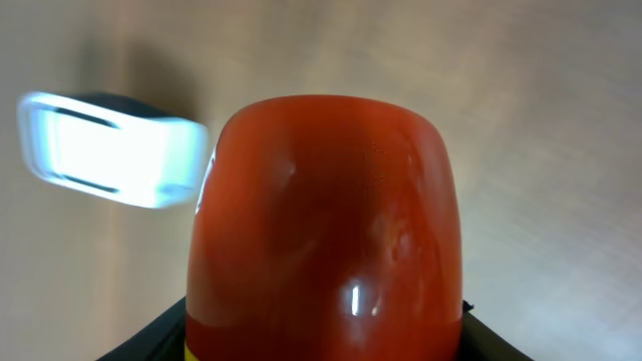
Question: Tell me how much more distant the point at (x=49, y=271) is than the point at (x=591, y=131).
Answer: 23.9 cm

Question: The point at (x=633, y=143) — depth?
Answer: 19.1 cm

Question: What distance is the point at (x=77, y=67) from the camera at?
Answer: 34.6 cm

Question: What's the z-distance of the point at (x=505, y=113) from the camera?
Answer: 21.4 cm

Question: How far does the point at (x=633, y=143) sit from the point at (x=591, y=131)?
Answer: 2.2 cm

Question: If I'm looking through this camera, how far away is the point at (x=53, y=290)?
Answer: 45.7 cm

